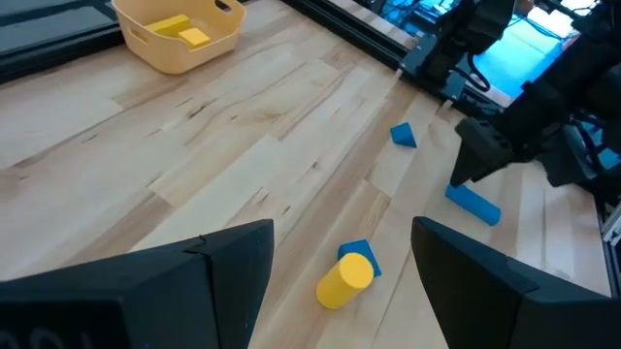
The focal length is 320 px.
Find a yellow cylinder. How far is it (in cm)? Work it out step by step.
Pixel: (347, 279)
Opposite edges: (332, 269), (356, 294)
Apparent span = √((356 - 332)² + (294 - 269)²) = 35 px
Real span ≈ 2.7 cm
Depth = focal length · real span / apparent span = 320 · 2.7 / 35 = 24.7 cm
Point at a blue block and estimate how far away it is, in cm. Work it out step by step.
Pixel: (460, 194)
Opposite edges: (447, 186), (499, 219)
Apparent span = √((499 - 447)² + (219 - 186)²) = 62 px
Real span ≈ 8.4 cm
Depth = focal length · real span / apparent span = 320 · 8.4 / 62 = 43.4 cm
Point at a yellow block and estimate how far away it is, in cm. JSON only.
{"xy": [195, 38], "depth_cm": 41.0}
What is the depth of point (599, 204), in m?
0.555
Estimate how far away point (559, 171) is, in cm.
34.9
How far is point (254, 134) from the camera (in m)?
0.389
